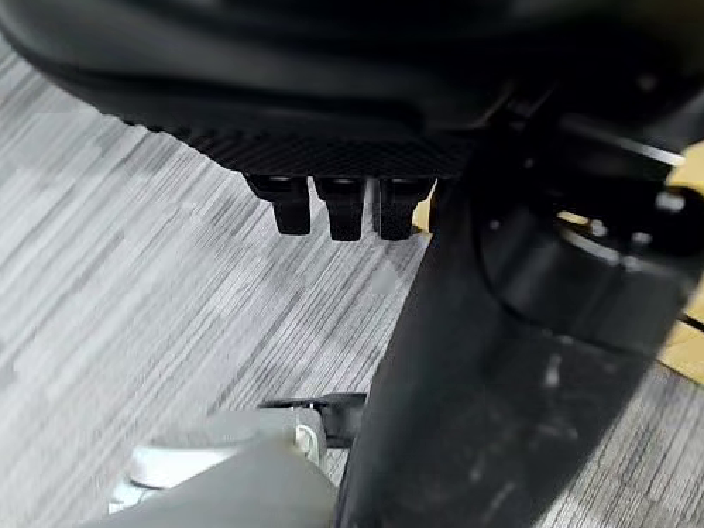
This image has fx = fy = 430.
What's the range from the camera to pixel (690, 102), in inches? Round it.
2 in

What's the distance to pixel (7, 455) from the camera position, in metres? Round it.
0.59 m

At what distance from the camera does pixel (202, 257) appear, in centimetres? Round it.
66 cm

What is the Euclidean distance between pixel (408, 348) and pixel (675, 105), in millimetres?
48 mm

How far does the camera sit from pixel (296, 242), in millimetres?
652 mm

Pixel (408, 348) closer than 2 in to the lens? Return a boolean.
false

